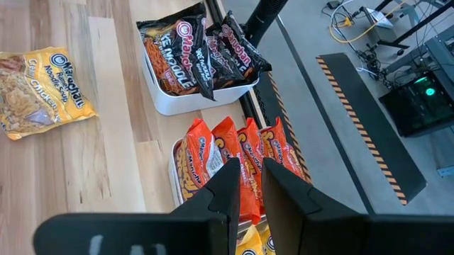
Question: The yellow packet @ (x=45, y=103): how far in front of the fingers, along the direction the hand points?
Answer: ~0.218 m.

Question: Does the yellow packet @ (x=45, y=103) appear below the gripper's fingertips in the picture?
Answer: No.

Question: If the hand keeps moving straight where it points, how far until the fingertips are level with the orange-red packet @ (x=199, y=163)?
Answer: ~0.139 m.

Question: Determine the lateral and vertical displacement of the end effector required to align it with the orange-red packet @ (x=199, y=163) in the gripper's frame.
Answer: Left by 0.046 m / down by 0.075 m.

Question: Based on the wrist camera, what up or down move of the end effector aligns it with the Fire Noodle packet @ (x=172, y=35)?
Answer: Up by 0.068 m.

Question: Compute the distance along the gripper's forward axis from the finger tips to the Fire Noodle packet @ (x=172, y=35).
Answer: ~0.302 m.

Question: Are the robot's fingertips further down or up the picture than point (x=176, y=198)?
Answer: Up.

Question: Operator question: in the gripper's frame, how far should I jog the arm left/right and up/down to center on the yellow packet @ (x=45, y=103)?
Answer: Left by 0.273 m / down by 0.023 m.

